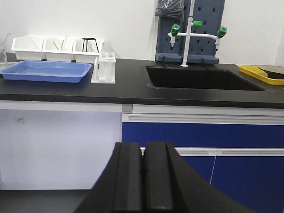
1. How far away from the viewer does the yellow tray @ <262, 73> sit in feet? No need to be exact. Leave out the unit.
4
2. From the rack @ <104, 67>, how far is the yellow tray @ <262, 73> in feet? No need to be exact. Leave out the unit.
3
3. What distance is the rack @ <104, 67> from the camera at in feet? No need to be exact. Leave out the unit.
3
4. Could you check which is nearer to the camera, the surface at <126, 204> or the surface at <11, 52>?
surface at <126, 204>
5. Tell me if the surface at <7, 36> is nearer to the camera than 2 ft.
no
